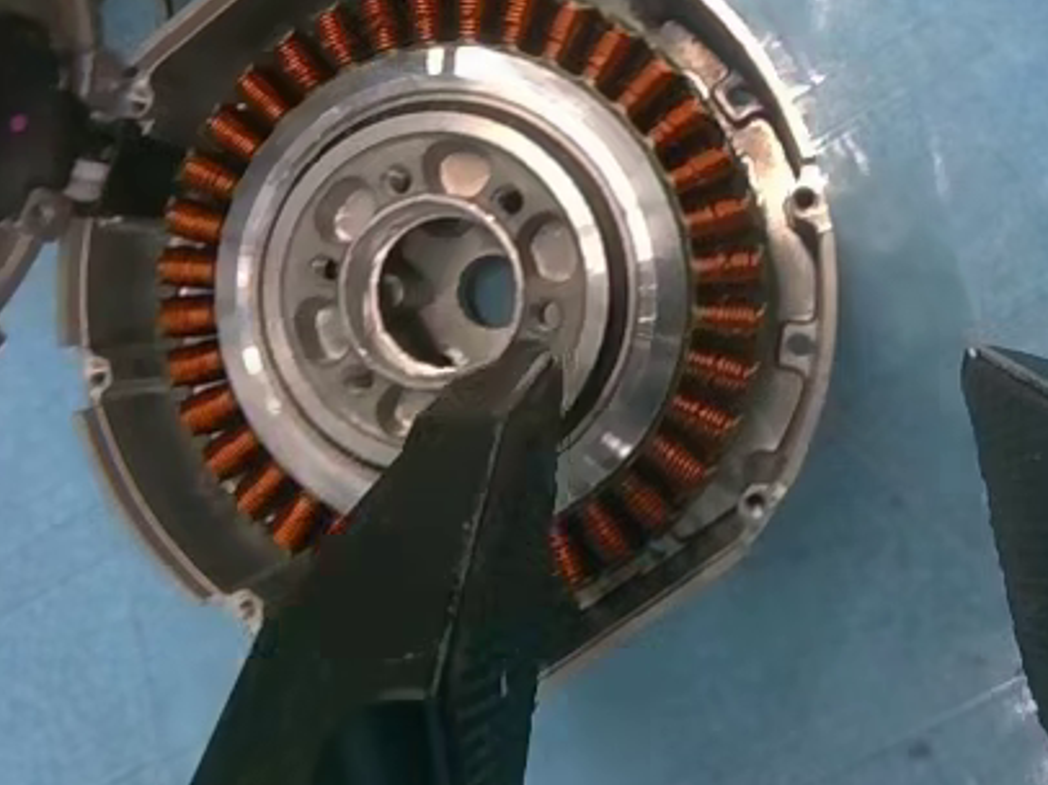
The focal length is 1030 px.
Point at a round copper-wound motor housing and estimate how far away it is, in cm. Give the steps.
Location: (471, 125)
Edges: (141, 219), (831, 315)
Size in pixels = sqrt((831 - 141)^2 + (315 - 219)^2) = 697 px
Real size ≈ 9.1 cm
Distance from the camera = focal length * real size / size in pixels = 1030 * 9.1 / 697 = 13.4 cm
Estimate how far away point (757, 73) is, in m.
0.131
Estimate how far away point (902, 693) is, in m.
0.156
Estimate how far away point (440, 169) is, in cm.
13.4
